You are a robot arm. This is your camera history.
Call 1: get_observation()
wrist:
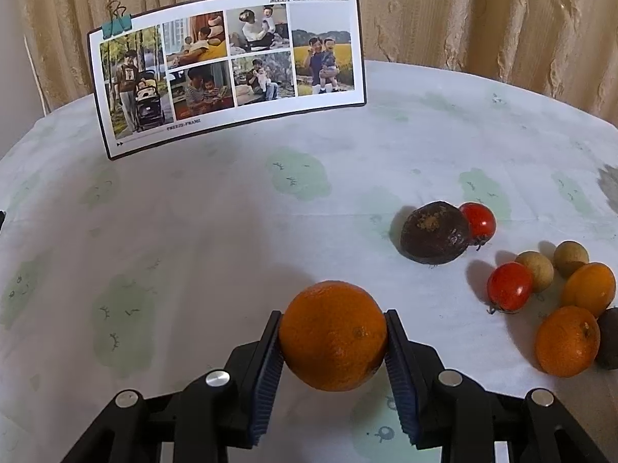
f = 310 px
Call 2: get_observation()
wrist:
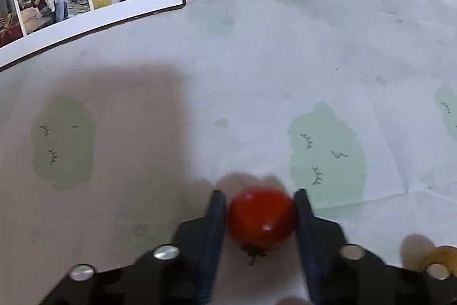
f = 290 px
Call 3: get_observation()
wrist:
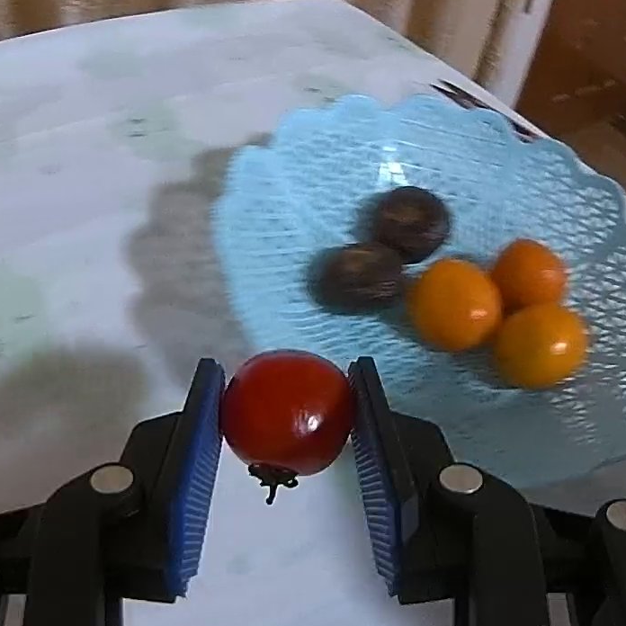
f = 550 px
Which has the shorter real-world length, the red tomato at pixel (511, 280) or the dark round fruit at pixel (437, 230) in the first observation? The red tomato.
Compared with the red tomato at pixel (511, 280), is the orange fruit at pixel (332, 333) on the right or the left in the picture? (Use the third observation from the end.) Left.
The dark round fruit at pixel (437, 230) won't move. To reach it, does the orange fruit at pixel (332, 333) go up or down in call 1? Up.
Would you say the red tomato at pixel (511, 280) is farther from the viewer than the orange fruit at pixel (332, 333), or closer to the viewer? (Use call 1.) Farther.
